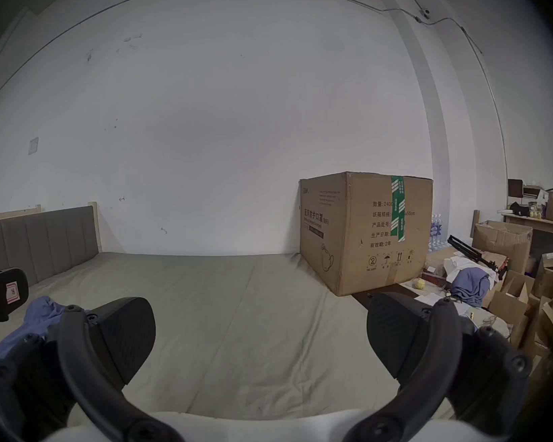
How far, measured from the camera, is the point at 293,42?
42.05 inches

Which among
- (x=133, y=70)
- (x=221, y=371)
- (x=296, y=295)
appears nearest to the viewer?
(x=221, y=371)

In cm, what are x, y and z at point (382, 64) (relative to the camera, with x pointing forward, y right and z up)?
(120.5, 104.8, 142.0)

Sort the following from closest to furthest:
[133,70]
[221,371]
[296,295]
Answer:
[221,371] → [296,295] → [133,70]

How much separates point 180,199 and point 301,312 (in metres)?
0.98

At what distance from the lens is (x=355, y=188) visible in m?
0.67

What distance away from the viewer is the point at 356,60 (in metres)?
1.17

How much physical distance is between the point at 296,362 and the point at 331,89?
159.2 centimetres

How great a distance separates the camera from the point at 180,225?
1.15 meters

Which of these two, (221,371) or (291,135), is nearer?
(221,371)

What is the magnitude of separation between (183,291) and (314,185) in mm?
821

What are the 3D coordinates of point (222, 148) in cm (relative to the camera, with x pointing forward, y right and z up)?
(113.0, -34.4, 46.2)

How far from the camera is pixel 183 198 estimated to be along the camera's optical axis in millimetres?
1132

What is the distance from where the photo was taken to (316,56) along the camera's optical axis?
111.8 cm

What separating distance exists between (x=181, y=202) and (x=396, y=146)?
5.696ft

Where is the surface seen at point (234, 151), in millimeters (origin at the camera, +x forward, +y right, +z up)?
(1149, -262, 443)

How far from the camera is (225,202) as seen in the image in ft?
3.90

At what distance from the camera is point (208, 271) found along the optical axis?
94.7 centimetres

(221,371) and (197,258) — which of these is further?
(197,258)

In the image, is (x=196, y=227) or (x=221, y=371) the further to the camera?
(x=196, y=227)

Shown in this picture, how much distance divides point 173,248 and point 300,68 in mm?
1599

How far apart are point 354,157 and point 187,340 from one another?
143.8 cm

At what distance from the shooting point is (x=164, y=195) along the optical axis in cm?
110.3
